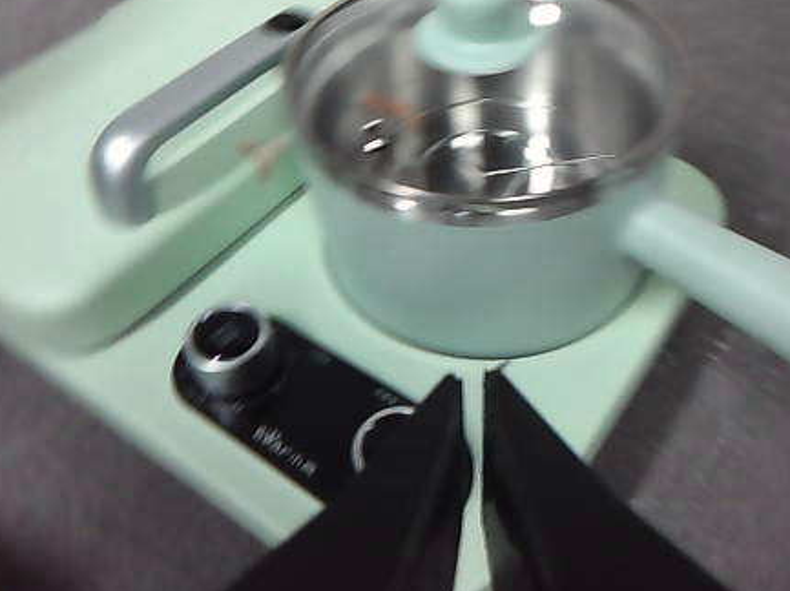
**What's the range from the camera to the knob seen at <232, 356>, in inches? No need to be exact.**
Approximately 12 in.

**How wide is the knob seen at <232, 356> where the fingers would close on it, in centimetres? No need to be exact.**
Something like 3 cm.

